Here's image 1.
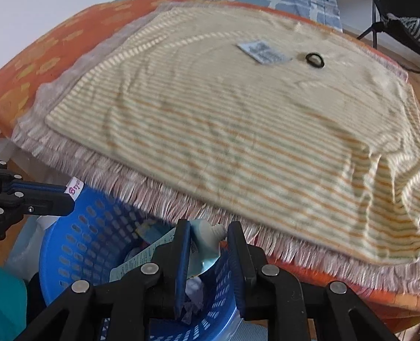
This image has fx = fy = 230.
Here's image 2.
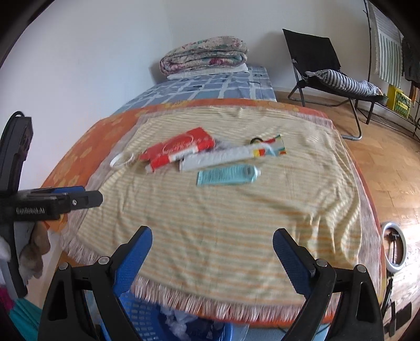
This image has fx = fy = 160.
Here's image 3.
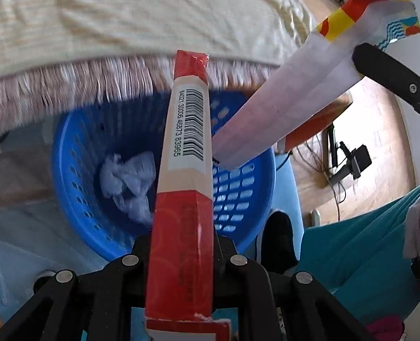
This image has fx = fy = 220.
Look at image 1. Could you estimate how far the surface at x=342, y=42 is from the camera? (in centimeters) 39 cm
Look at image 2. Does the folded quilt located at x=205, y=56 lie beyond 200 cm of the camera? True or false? false
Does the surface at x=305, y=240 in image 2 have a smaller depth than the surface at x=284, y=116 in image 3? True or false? false
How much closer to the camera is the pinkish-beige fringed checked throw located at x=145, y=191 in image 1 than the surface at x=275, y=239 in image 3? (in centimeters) 31 cm
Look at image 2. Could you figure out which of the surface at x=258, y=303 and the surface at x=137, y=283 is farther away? the surface at x=137, y=283
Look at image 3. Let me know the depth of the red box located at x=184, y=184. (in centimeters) 6 cm
